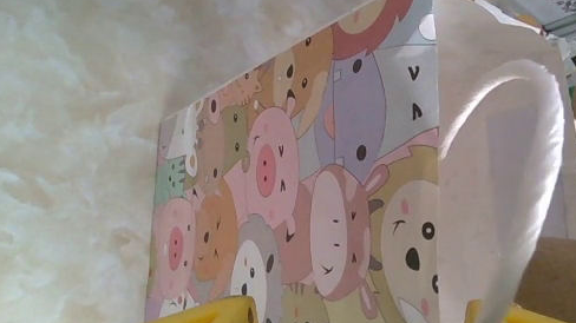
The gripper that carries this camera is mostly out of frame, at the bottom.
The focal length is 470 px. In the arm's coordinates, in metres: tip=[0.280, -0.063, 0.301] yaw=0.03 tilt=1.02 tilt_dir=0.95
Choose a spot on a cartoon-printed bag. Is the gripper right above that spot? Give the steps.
Cartoon-printed bag: at (296, 199)
Spot straight below the gripper: (44, 296)
Error right in the picture ~ 0.052 m
Error up in the picture ~ 0.044 m
Picture right, in the arm's axes = (cos(yaw), sin(yaw)) = (cos(0.03), sin(0.03)) = (1.000, 0.030)
Picture up, in the arm's axes = (-sin(yaw), cos(yaw)) = (-0.030, 1.000)
Move = error right * picture right + error up * picture up = 0.052 * (1.000, 0.030) + 0.044 * (-0.030, 1.000) = (0.051, 0.046) m
New position = tip + move = (0.280, -0.063) + (0.051, 0.046) = (0.331, -0.017) m
Length of the move = sqrt(0.051**2 + 0.046**2) = 0.069 m
Lined up (within 0.02 m)? 0.069 >= 0.02, so no
